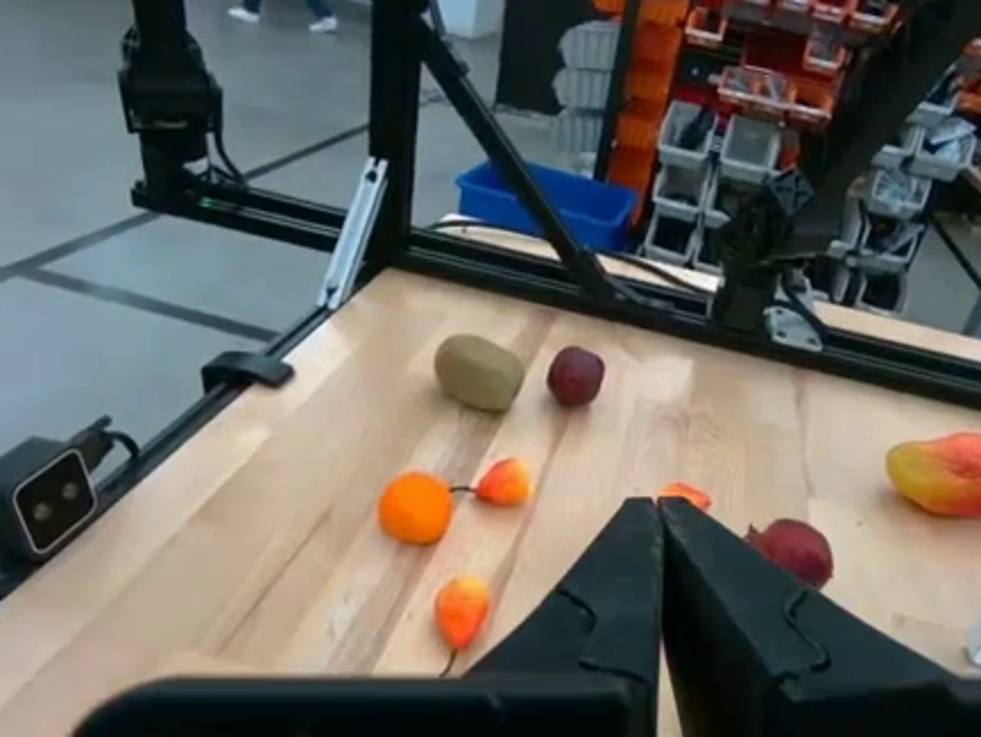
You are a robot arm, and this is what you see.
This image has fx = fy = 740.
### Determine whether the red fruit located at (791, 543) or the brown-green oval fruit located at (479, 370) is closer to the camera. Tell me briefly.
The red fruit.

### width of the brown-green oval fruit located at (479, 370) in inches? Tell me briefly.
Looks like 2.7 in.

